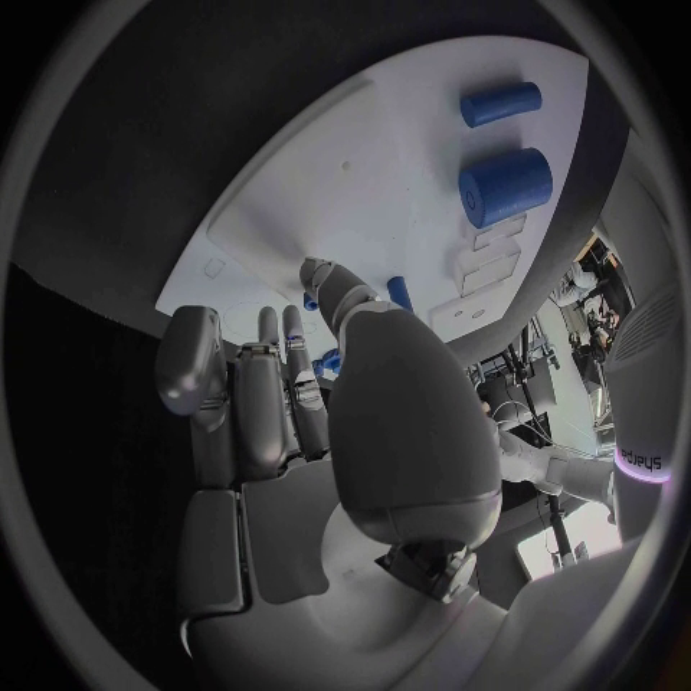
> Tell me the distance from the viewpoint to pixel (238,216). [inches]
Somewhere near 3.5 in.
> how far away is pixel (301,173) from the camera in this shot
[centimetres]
The depth is 8.2 cm.
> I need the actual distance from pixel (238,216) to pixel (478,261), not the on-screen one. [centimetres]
Straight line: 19.0 cm.
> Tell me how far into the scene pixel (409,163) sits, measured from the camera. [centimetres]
Roughly 8.7 cm from the viewpoint.
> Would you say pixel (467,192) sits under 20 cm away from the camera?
Yes.
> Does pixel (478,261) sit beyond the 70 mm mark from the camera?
Yes.
